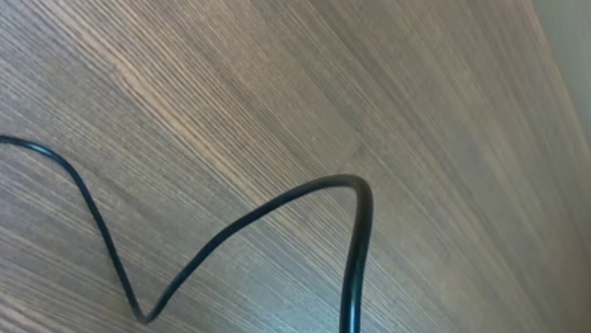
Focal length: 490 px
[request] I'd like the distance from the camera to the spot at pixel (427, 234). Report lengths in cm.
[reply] 44.7
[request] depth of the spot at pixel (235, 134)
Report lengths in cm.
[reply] 32.8
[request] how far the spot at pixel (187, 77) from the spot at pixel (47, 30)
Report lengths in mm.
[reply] 75
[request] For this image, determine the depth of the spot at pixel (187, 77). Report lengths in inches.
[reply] 12.1
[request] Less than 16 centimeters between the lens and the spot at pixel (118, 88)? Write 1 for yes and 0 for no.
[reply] 0
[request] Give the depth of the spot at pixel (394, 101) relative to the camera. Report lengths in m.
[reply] 0.409
